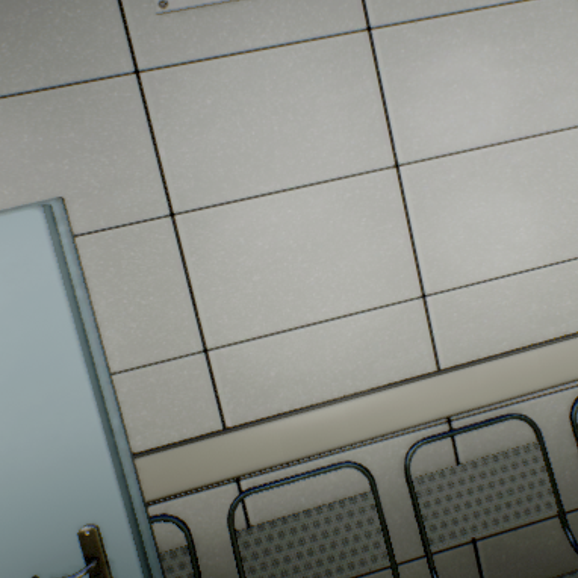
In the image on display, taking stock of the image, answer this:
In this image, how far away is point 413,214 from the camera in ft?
5.72

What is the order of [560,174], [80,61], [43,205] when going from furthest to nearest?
[560,174], [80,61], [43,205]

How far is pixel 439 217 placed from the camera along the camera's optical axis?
1756 mm

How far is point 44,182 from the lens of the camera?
1596mm

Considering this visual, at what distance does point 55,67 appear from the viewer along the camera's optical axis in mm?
1554

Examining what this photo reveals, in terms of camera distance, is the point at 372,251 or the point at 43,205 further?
the point at 372,251

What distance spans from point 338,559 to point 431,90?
1.70m

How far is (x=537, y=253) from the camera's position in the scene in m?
1.81

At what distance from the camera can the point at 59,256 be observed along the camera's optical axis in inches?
56.6

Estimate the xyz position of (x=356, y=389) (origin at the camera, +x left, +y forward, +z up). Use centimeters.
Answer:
(-25, 180, -36)

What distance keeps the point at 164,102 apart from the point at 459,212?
1.12 m

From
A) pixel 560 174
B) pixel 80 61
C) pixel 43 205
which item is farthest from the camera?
pixel 560 174

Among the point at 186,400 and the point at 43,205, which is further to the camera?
the point at 186,400

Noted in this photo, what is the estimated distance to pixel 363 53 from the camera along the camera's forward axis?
1.65m

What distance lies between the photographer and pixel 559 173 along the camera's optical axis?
1.79 m

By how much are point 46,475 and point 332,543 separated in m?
0.98

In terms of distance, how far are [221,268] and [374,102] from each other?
0.80 metres

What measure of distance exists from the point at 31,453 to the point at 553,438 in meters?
1.85

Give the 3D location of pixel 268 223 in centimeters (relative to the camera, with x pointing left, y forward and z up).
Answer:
(7, 169, 24)

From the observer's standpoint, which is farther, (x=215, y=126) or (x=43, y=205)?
(x=215, y=126)

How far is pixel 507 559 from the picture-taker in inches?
76.9

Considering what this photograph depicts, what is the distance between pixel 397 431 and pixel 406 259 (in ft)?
2.06

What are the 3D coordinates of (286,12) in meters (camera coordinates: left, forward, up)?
(0.01, 1.61, 0.95)
